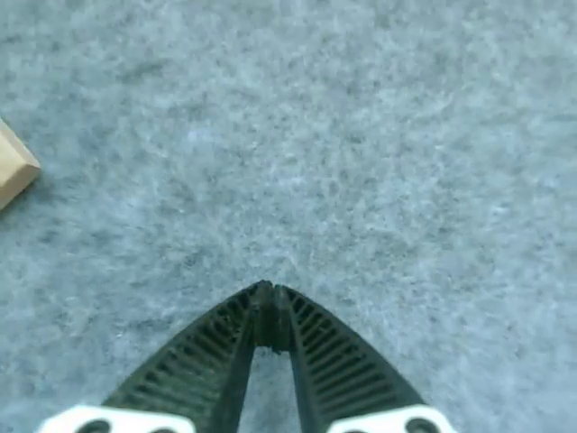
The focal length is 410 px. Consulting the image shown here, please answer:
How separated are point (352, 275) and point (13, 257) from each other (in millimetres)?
111

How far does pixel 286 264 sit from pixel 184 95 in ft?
0.21

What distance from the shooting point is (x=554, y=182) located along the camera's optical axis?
12.4 centimetres

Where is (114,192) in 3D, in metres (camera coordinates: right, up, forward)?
(-0.060, 0.008, 0.133)

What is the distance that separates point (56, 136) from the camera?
0.14 meters

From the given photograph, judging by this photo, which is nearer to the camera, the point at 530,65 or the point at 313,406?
the point at 313,406

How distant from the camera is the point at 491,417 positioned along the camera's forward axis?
0.12 meters

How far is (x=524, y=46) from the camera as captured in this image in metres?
0.13

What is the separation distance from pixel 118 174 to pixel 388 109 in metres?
0.09

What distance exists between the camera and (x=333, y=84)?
132 millimetres

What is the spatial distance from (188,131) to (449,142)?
8.4 centimetres

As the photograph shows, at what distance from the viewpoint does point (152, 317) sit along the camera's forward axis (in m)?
0.13

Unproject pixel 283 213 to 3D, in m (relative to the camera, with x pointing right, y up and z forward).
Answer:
(-0.005, 0.001, 0.129)

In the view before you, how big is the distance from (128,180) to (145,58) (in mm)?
42

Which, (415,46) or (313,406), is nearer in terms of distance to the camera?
(313,406)

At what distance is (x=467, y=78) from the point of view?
0.13 m

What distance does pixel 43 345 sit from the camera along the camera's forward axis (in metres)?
0.13

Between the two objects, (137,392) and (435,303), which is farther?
(435,303)

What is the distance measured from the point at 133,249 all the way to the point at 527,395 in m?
0.13

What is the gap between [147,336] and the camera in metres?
0.13

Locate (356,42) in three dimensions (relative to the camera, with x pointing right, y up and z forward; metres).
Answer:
(0.019, 0.057, 0.133)
